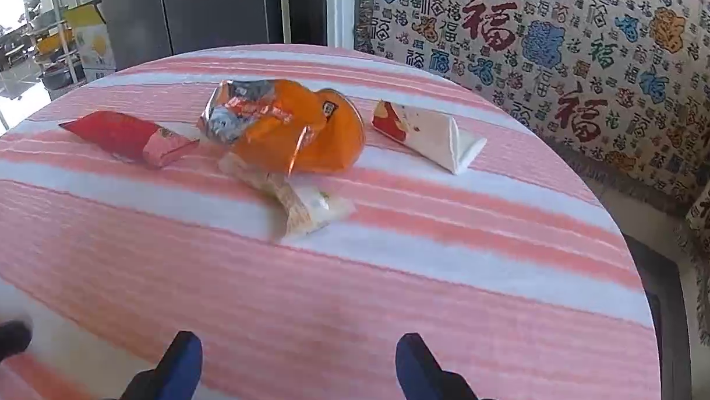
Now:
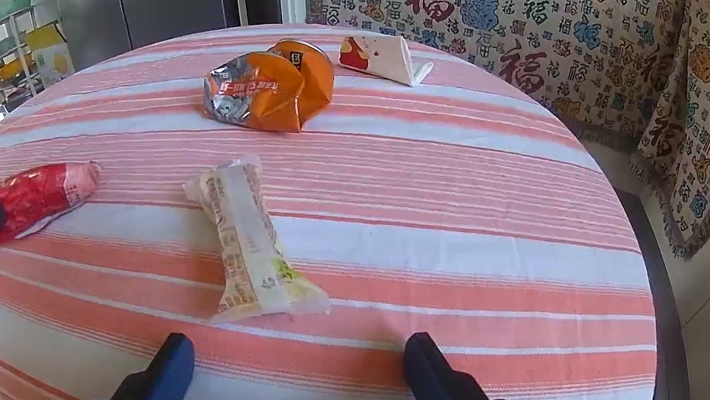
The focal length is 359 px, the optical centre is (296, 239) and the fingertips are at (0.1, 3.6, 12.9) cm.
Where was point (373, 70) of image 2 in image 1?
[410, 144]
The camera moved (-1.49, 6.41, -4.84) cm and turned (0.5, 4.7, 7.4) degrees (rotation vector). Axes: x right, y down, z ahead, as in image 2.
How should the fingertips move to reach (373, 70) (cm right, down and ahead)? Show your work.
In image 1: (410, 144)
Lens distortion: too large to triangulate
Estimated depth ≈ 26.7 cm
Right of the camera ≈ 6.3 cm
Down from the camera ≈ -13.9 cm
From the fingertips = (right, down, depth) - fingertips = (6.3, -13.9, 26.7) - (0.1, 3.6, 12.9) = (6.2, -17.5, 13.8) cm
Would the fingertips close on that exact spot? no
